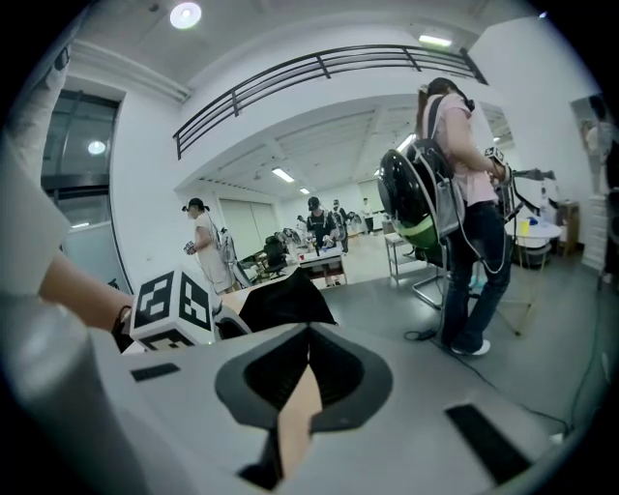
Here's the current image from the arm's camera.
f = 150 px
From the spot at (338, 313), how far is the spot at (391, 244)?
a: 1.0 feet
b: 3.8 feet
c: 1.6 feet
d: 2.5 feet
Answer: b
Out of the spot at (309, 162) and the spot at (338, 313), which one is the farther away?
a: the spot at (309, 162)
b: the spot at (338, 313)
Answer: a
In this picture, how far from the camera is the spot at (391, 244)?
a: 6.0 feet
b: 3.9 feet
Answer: a
